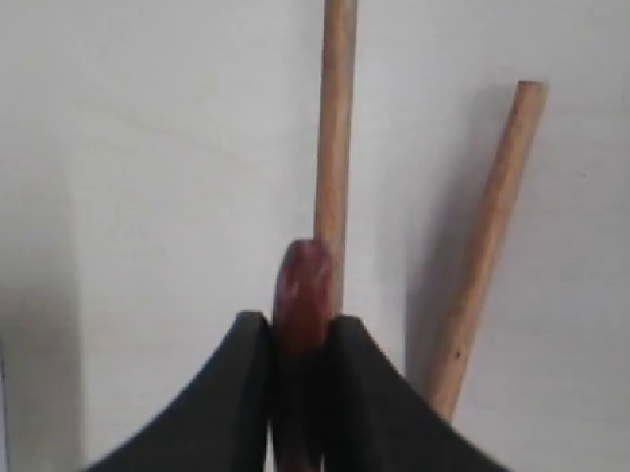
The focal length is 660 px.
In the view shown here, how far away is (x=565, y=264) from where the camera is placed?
0.489 ft

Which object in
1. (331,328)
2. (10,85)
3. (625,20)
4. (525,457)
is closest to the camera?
(331,328)

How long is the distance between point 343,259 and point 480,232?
0.110 ft

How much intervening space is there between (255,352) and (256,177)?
7.7cm

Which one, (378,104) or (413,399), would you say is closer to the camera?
(413,399)

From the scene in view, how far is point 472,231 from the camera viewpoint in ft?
0.505

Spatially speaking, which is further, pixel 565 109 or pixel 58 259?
pixel 58 259

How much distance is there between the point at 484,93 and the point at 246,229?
0.222 feet

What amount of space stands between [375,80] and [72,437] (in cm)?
14.1

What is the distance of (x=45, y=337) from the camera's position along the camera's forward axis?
0.201 m

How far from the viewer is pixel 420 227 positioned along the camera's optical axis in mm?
158

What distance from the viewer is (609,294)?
0.484 ft

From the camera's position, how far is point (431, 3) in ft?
0.484

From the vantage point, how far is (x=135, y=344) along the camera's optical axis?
0.191 metres

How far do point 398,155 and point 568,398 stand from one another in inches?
2.58

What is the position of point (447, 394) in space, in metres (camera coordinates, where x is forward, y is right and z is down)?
(0.161, 0.031, 0.037)

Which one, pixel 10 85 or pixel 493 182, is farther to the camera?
pixel 10 85

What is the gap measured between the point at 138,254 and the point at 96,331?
29 millimetres

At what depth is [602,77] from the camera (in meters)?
0.140

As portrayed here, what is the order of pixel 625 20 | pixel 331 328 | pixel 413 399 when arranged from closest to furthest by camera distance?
1. pixel 413 399
2. pixel 331 328
3. pixel 625 20

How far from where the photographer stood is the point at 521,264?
5.98 inches

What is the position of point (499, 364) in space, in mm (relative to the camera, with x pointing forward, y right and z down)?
(158, 42, 29)

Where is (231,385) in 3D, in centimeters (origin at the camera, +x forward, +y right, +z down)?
(8.9, -1.1, 2.0)
